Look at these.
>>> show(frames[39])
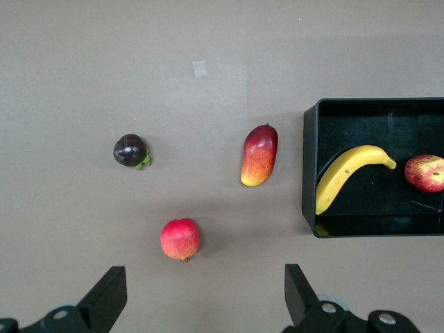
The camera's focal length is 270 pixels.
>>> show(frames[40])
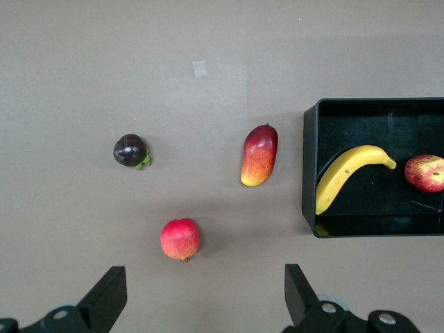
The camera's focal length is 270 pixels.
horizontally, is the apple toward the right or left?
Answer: right
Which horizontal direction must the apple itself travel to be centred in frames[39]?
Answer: left
